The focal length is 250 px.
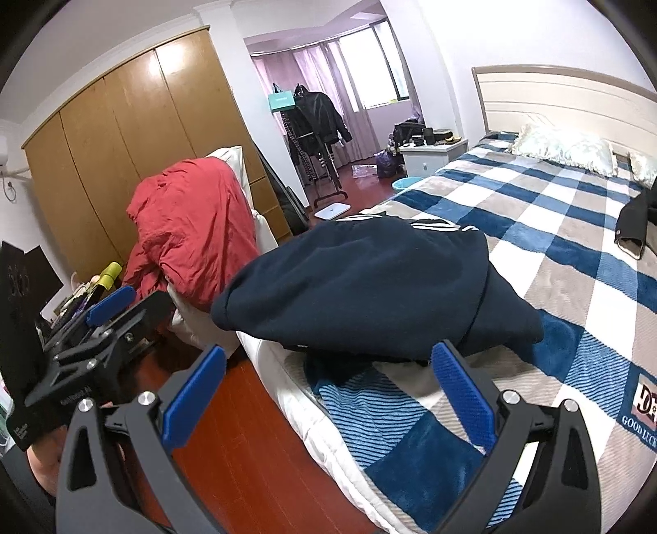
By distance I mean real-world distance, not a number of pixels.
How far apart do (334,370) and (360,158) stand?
427.2 centimetres

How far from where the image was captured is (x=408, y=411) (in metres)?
0.310

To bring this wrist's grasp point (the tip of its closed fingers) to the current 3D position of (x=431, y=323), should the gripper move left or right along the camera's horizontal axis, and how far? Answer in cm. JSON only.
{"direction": "right", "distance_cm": 12.2}

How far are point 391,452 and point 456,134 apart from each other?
2.255 m

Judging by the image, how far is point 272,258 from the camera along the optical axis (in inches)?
19.09

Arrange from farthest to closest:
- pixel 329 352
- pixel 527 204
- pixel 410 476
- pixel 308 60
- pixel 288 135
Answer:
pixel 308 60, pixel 288 135, pixel 527 204, pixel 329 352, pixel 410 476

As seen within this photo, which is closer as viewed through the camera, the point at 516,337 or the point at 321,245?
the point at 516,337

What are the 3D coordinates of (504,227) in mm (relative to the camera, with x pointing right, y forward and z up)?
(510, 600, 140)

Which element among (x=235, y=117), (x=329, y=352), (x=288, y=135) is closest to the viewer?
(x=329, y=352)

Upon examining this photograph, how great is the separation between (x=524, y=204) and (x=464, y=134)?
1482 mm

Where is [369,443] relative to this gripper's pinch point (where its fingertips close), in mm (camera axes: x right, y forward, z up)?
(53, 157, -194)

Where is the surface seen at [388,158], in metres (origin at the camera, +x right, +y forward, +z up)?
(0.681, 2.678, 1.372)

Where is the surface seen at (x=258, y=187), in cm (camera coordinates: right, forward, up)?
(-56.5, 184.8, 68.9)

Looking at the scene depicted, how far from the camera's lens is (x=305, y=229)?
2212 millimetres

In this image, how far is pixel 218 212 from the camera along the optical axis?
0.924 m

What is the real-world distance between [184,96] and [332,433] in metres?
2.082

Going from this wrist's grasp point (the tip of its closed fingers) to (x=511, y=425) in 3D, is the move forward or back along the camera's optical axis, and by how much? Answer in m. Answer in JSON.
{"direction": "back", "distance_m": 0.076}

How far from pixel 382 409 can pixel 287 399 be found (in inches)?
7.97

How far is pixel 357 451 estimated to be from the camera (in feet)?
0.913

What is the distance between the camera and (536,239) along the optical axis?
0.511 metres

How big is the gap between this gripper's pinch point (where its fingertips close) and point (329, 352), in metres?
0.317

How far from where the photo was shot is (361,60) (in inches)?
117.89

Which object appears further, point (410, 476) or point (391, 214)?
point (391, 214)

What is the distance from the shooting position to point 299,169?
8.482 feet

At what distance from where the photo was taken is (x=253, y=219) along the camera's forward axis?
3.639ft

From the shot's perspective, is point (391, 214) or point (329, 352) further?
point (391, 214)

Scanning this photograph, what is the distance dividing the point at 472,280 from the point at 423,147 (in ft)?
5.807
